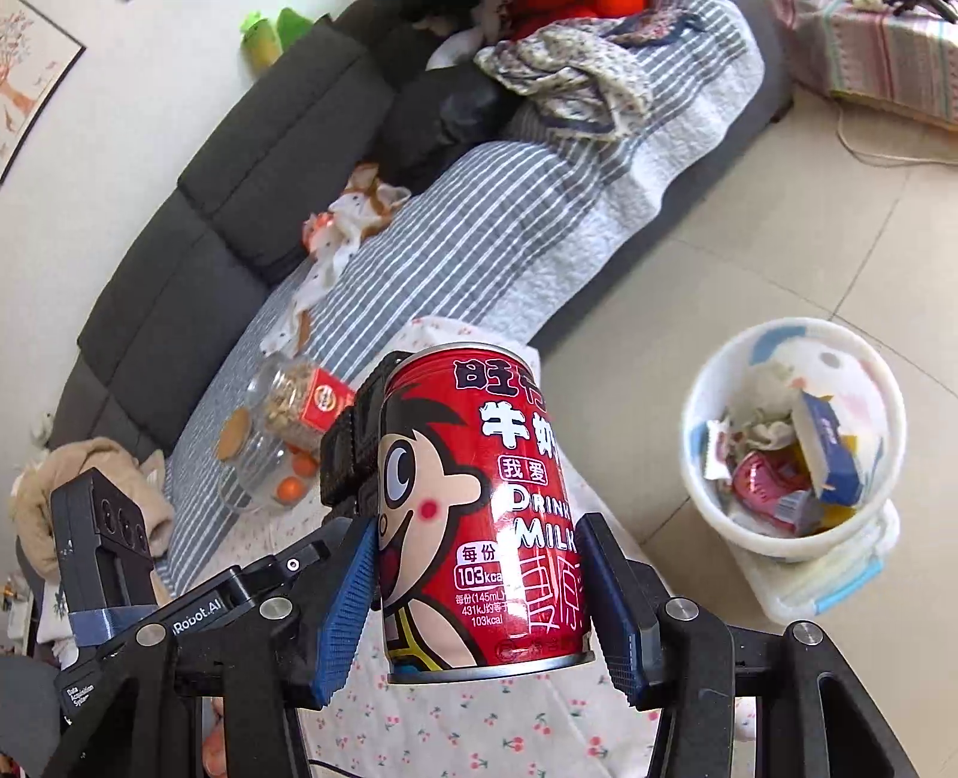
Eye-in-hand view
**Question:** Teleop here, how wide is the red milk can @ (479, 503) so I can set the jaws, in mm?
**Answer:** 47 millimeters.

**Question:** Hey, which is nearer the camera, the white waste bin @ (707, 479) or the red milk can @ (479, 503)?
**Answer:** The red milk can.

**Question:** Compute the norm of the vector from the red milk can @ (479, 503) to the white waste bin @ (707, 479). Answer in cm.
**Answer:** 27.0 centimeters.

